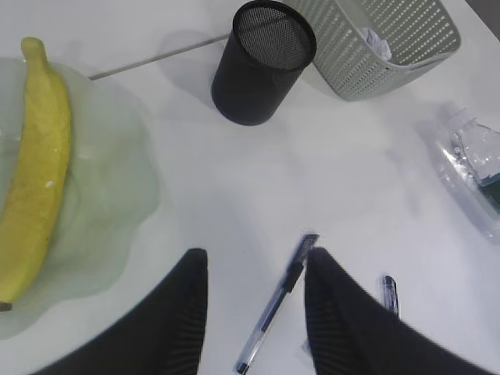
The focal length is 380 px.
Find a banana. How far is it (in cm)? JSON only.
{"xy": [32, 205], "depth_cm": 29.1}
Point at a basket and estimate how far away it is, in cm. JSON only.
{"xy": [420, 33], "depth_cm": 49.1}
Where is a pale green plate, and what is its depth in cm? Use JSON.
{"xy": [112, 193], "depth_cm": 34.6}
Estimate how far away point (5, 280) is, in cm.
26.3
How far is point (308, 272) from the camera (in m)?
0.112
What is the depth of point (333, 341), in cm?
8.9
